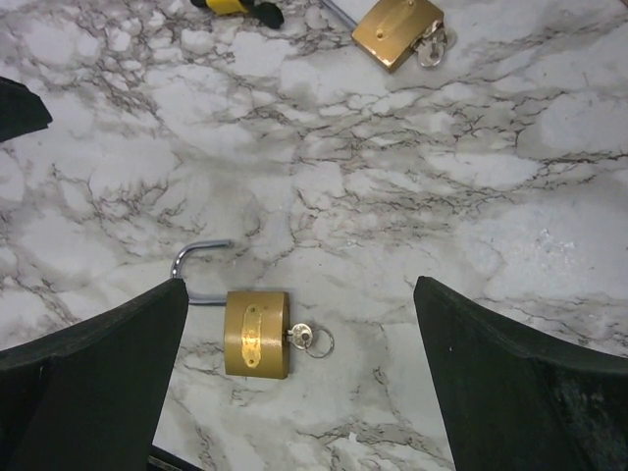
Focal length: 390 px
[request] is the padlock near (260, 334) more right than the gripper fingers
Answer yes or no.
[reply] No
